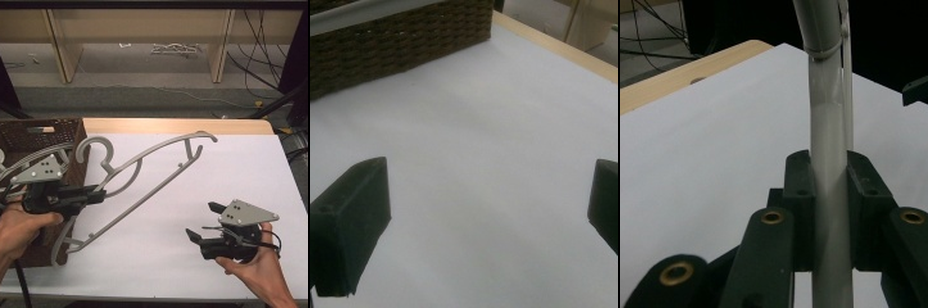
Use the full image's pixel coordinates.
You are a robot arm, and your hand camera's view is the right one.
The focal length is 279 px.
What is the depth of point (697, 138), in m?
0.405
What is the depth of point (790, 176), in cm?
8.9
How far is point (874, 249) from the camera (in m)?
0.078
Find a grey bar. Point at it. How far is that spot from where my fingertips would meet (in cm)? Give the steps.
Where the fingertips would meet: at (827, 170), depth ≈ 11.2 cm
Grey bar: at (828, 167), depth ≈ 9.5 cm
Forward = object depth − fingertip depth = 9.5 − 11.2 = -1.7 cm
Right of the fingertips ≈ -0.1 cm
Down from the fingertips ≈ -0.2 cm
Distance = √(forward² + right² + down²) = √((-1.7)² + (-0.1)² + (-0.2)²) = 1.7 cm
